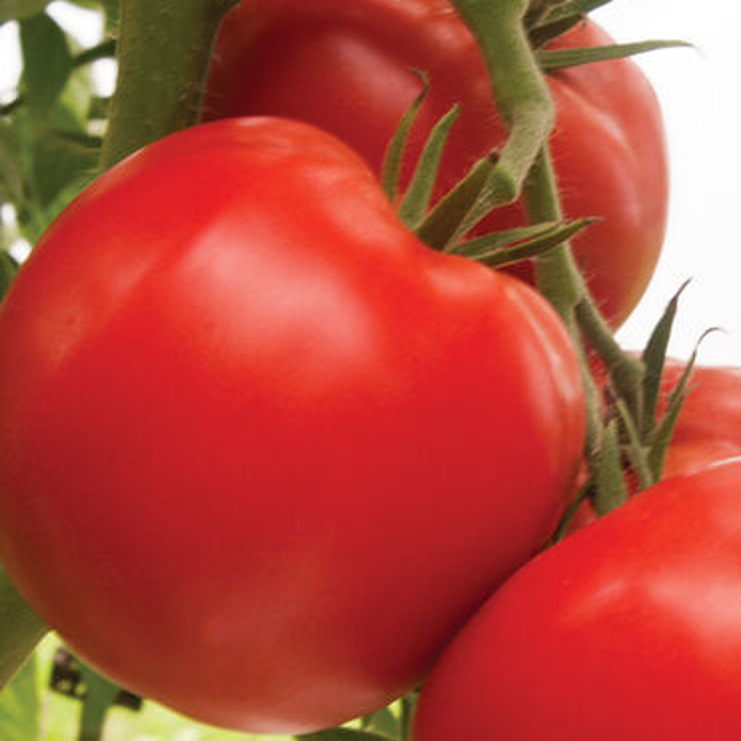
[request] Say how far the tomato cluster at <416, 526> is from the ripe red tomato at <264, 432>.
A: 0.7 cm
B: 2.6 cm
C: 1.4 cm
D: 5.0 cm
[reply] B
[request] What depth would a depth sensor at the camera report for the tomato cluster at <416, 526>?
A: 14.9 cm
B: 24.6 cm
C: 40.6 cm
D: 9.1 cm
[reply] C
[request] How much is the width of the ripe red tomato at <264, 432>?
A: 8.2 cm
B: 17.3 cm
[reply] A
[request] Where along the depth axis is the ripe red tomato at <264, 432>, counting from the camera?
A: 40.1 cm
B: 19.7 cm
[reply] A
